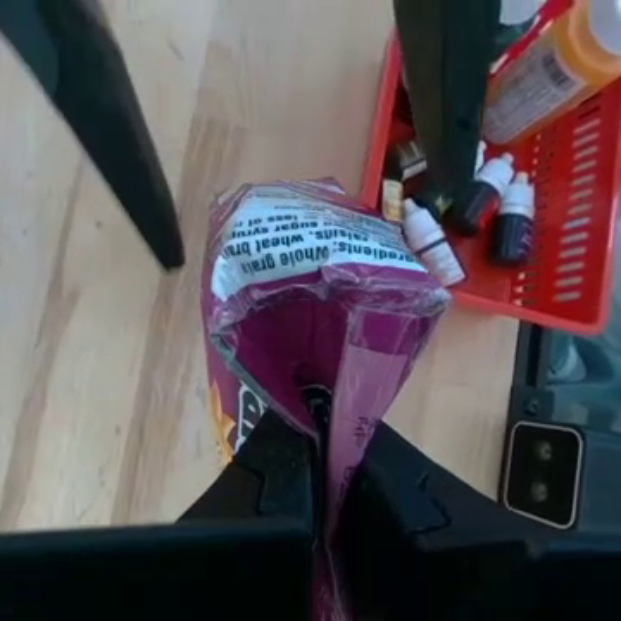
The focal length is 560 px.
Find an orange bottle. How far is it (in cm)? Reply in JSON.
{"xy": [590, 45], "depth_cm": 21.7}
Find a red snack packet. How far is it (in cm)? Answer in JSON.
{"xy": [325, 301], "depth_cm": 8.4}
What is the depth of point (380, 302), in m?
0.082
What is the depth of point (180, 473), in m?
0.251
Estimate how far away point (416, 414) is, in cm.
27.3
